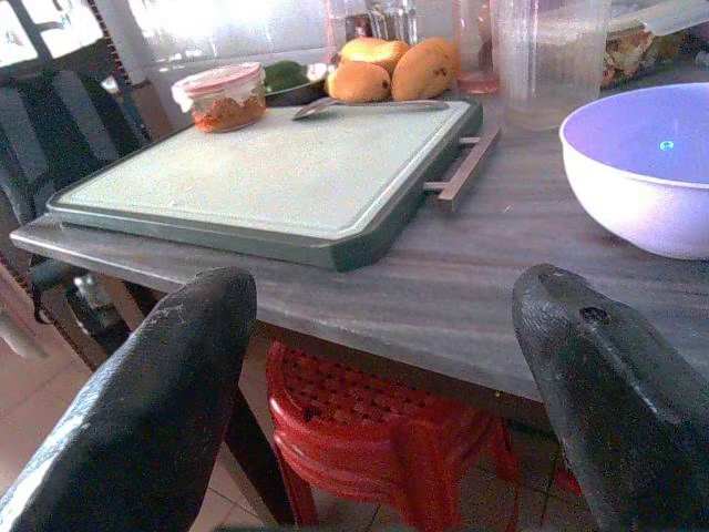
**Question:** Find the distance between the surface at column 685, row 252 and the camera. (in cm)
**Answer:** 21.2 cm

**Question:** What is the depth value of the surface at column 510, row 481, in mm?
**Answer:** 815 mm

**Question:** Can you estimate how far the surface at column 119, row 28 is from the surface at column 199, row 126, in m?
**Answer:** 0.819 m

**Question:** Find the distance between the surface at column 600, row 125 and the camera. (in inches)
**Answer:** 10.9 in

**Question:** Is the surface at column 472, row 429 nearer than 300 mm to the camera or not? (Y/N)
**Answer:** N

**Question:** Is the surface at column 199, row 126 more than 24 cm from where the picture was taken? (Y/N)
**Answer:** Y

